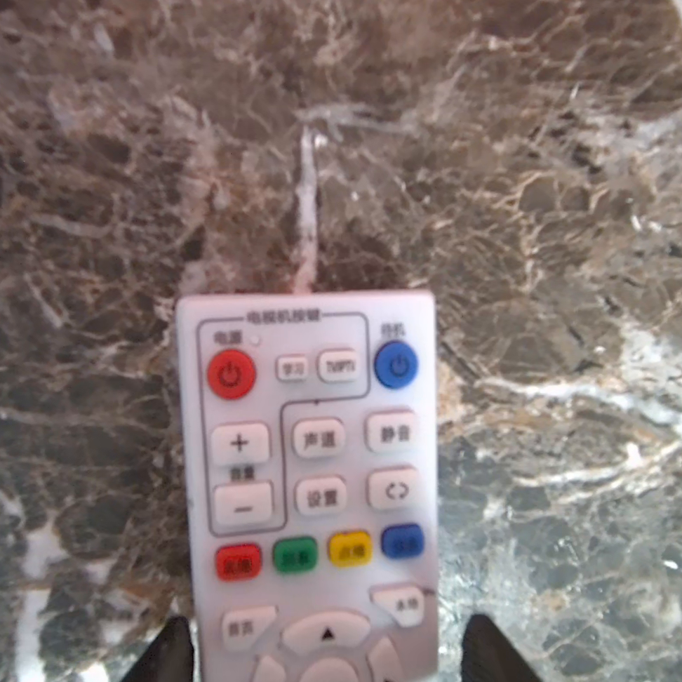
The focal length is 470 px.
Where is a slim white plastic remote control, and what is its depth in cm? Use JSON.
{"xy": [310, 476], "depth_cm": 8.6}
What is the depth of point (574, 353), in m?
0.114
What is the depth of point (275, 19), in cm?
9.4
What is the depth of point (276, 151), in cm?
9.7
